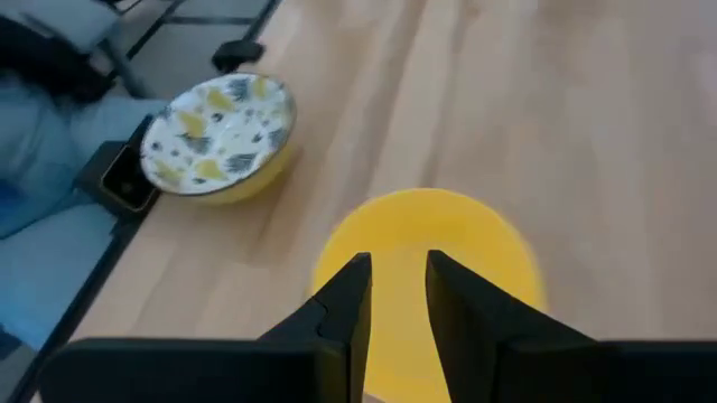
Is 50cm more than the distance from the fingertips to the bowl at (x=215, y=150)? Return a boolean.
True
